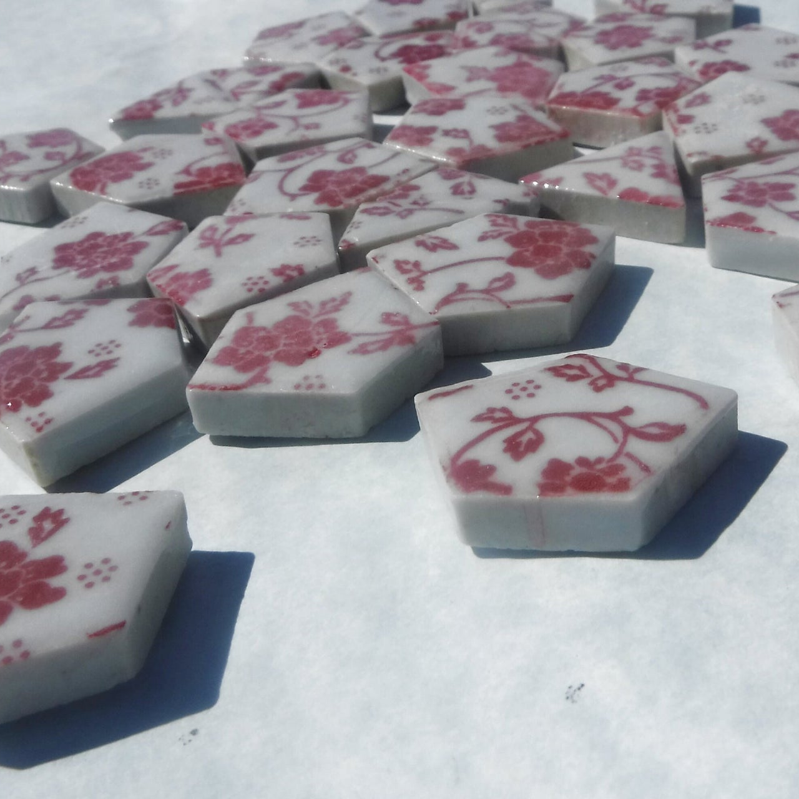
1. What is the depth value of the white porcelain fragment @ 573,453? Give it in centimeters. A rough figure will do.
12
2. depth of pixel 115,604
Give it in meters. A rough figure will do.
0.11
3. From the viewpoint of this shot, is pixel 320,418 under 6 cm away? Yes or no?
No
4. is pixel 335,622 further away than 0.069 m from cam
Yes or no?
Yes
